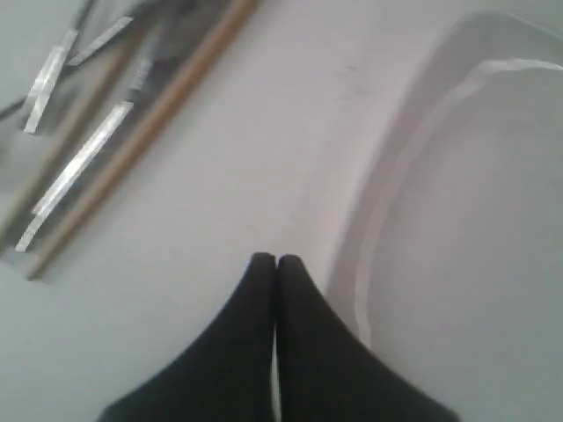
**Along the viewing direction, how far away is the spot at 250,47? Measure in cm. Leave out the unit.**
26.2

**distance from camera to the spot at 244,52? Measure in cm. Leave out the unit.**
26.1

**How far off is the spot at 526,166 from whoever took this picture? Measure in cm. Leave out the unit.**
25.9

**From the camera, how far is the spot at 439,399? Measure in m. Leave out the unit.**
0.260

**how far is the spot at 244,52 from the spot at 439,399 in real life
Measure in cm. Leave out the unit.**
23.8

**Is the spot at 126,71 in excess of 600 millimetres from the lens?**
no

